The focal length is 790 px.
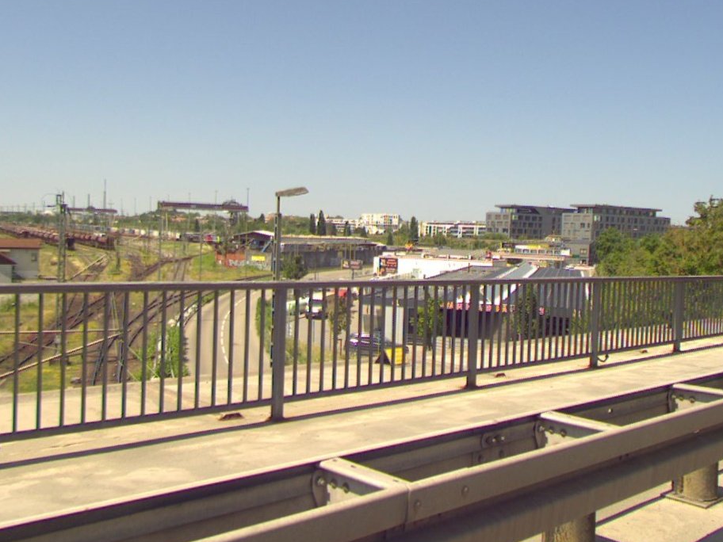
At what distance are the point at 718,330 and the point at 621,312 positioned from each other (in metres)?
3.08

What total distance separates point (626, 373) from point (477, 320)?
2.17 m

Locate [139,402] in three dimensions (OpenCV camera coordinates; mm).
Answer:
(-12062, 6836, 42233)

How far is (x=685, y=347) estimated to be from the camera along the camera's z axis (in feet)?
36.1

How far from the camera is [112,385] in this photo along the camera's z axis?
46488 millimetres

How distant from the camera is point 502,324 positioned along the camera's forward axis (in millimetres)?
7682

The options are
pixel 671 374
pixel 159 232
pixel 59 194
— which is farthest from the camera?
pixel 59 194

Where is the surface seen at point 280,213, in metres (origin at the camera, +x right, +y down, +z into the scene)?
(-1.98, -1.35, 18.98)

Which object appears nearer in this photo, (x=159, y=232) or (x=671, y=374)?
(x=671, y=374)

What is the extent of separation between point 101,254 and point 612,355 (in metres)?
47.0

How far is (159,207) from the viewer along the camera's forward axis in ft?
153

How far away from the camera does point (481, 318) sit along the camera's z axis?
7.47 metres

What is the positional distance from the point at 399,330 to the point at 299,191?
1283 centimetres

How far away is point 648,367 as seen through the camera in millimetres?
9128

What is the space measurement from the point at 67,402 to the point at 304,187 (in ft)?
89.9

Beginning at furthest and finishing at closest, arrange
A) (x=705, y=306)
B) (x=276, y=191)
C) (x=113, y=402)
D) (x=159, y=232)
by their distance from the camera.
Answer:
(x=159, y=232) > (x=113, y=402) > (x=276, y=191) > (x=705, y=306)

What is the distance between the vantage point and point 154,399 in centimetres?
4248

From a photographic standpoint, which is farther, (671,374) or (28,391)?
(28,391)

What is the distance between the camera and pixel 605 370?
8.75 m

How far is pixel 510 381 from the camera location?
7.74 m

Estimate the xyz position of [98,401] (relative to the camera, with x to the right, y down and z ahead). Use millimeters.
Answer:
(-14382, 6847, 42367)

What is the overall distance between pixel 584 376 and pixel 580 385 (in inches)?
22.4

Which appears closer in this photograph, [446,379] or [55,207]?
[446,379]
